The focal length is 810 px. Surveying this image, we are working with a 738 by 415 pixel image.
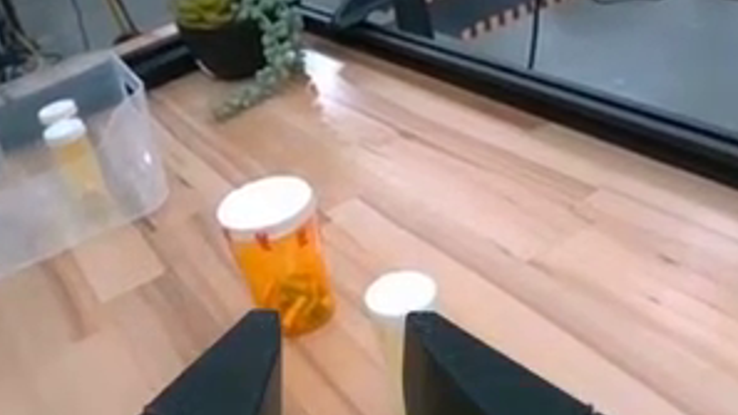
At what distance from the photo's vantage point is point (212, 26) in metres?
0.676

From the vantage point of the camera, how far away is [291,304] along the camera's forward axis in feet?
1.270

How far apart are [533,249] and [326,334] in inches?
4.49

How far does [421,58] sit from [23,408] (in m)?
0.399

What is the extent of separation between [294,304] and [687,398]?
0.564 ft

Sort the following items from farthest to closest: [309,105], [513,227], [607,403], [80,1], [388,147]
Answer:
[80,1], [309,105], [388,147], [513,227], [607,403]

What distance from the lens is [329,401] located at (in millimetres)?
354

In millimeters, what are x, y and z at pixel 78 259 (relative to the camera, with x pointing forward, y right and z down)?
(503, -188, 34)

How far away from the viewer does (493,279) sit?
0.406 m

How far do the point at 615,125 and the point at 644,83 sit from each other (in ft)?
6.854

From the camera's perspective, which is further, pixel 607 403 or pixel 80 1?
pixel 80 1

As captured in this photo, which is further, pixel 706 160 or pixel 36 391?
pixel 706 160

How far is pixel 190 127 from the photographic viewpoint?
0.646 m

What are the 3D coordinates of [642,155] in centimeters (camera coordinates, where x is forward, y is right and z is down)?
(47.5, 15.3, -3.0)

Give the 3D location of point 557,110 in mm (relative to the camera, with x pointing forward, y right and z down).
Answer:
(528, 118, -62)

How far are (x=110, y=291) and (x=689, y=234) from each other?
12.32 inches

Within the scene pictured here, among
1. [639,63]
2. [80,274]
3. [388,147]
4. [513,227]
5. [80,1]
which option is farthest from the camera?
[80,1]

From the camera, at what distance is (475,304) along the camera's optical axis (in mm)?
392

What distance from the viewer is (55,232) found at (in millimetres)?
506

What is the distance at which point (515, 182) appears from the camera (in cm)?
47.6

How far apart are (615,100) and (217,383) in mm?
463

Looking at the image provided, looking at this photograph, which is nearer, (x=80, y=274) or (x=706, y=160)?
(x=706, y=160)

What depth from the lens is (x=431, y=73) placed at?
0.637 metres
